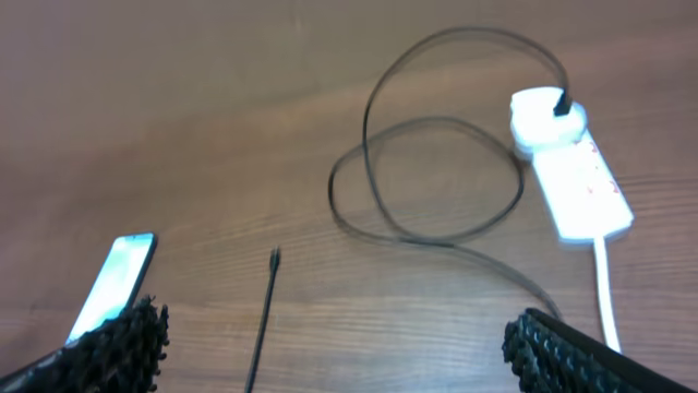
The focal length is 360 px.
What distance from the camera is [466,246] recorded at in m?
0.379

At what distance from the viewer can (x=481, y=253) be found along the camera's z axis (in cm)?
37.0

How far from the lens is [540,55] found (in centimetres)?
51.9

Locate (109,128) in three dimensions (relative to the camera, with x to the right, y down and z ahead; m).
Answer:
(-0.499, -0.140, 0.743)

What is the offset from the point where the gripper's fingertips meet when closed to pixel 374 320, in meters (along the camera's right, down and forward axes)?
(0.030, 0.093, 0.266)

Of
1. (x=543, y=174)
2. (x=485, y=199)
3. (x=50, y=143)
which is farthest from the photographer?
(x=50, y=143)

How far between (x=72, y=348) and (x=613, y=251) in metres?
0.407

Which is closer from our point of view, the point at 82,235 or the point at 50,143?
the point at 82,235

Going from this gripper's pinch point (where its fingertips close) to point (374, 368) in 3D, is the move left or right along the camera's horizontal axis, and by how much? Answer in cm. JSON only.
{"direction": "right", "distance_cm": 2.8}

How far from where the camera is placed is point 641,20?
0.488 m

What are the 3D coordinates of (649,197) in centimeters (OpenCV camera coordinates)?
(30.7, 0.2, 35.5)

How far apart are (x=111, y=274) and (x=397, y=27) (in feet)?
1.777

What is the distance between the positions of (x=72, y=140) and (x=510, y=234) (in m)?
0.894

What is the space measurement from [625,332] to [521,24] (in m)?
0.419

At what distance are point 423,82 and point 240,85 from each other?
0.320 meters

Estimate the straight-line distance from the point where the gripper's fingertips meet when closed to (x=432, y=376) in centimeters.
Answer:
26.8

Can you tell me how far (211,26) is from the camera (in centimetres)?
55.0

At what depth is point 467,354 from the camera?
319mm

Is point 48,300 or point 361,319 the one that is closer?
point 361,319

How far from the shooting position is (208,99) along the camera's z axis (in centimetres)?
66.4

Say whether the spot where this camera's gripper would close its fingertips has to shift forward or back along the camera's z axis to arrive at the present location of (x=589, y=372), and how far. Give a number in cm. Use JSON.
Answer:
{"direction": "back", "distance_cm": 2.6}

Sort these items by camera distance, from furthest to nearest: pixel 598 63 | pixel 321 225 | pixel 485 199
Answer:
pixel 598 63 > pixel 321 225 > pixel 485 199

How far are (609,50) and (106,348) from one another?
631mm

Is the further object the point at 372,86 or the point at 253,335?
the point at 372,86

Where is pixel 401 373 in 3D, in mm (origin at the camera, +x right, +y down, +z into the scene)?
(52, 165, 325)

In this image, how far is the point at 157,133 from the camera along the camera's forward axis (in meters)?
0.692

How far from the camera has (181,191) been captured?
0.566 metres
